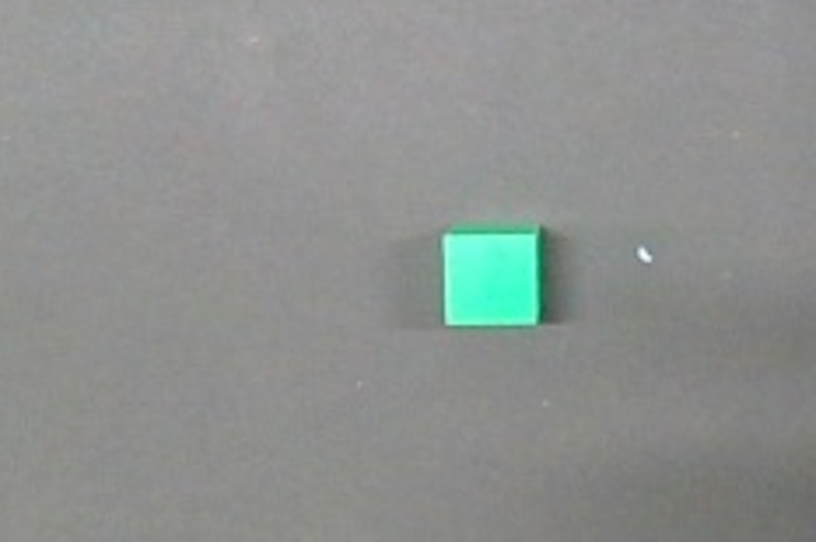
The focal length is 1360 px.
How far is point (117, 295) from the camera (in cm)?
56.1
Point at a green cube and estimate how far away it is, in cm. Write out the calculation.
Pixel: (492, 267)
Edges: (492, 229), (492, 326)
Span in pixels = 326 − 229 = 97 px
Physical span ≈ 3.8 cm
Depth = focal length × physical span / span in pixels = 1360 × 3.8 / 97 = 53.3 cm
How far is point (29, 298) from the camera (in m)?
0.563
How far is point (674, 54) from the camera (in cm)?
53.8
